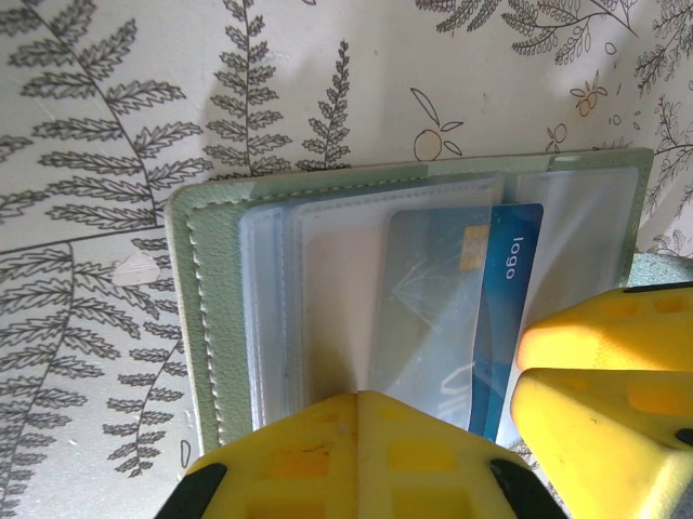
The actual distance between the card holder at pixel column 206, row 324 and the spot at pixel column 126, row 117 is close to 39 millimetres.
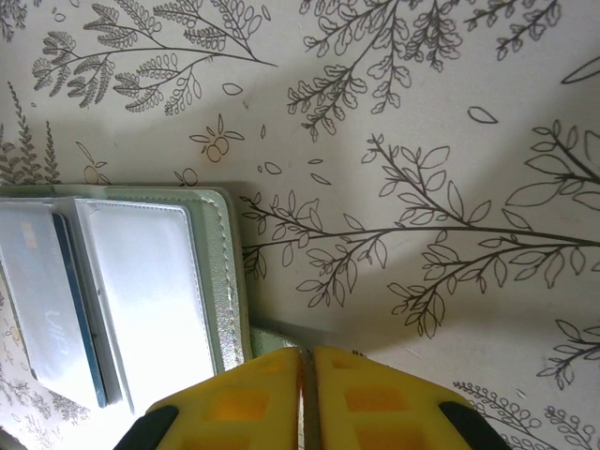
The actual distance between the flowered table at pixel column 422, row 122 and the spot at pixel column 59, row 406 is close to 246 millimetres.
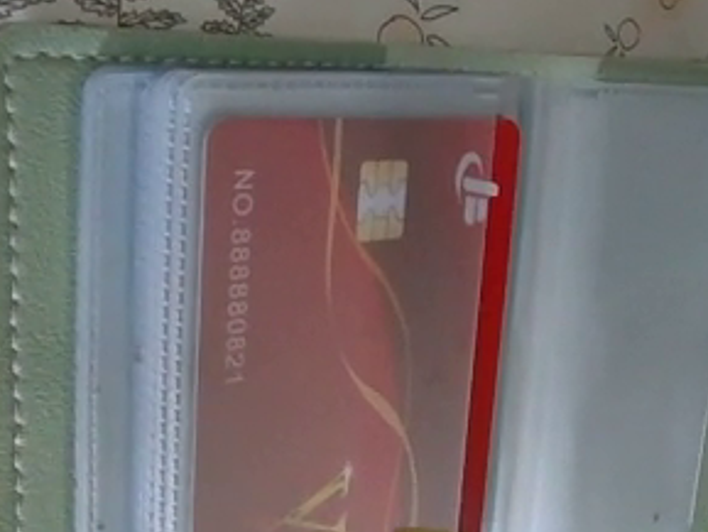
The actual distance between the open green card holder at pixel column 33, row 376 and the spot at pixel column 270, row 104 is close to 42 millimetres.
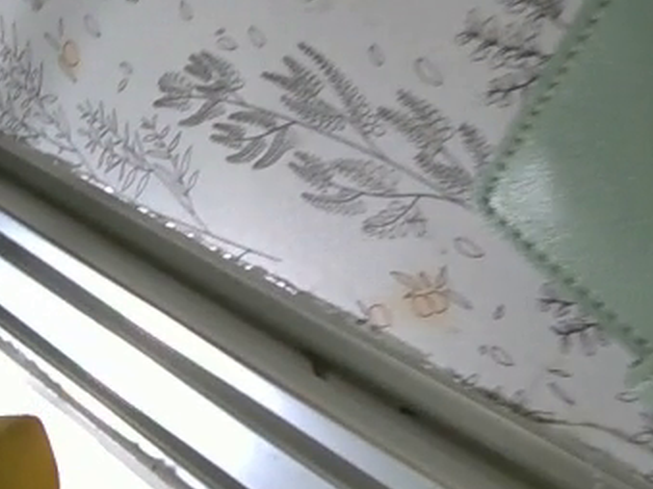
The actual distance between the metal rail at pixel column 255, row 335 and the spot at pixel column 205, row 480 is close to 56 millimetres.
